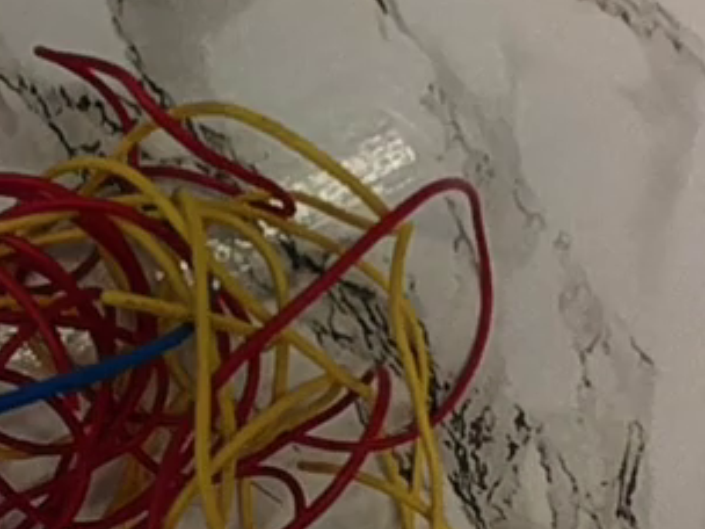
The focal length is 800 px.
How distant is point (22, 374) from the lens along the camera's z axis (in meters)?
0.130

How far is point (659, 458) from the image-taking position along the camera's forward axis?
169mm

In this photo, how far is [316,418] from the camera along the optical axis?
14.6 cm

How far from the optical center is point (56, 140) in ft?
0.462

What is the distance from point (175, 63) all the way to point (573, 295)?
0.094 meters

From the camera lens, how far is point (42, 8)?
142 mm

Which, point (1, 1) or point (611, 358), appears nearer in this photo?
point (1, 1)

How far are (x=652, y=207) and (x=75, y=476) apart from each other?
13.3cm

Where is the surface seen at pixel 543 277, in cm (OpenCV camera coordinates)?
(4.0, 0.3, 16.4)

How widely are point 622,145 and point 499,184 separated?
0.109ft

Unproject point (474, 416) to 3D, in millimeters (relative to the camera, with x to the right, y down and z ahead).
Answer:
(25, 30, 158)

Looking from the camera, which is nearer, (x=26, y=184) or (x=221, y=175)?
(x=26, y=184)

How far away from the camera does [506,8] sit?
0.167 meters

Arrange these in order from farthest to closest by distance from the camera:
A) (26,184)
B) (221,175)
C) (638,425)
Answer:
(638,425), (221,175), (26,184)

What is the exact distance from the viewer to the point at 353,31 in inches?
6.20

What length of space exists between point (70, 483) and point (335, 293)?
0.197ft

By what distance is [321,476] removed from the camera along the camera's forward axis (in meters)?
0.148

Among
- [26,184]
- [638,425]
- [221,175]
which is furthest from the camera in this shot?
[638,425]

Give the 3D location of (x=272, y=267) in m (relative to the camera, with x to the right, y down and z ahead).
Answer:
(-0.015, 0.001, 0.149)

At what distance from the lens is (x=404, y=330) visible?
0.499 feet

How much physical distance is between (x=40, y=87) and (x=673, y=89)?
0.461 ft
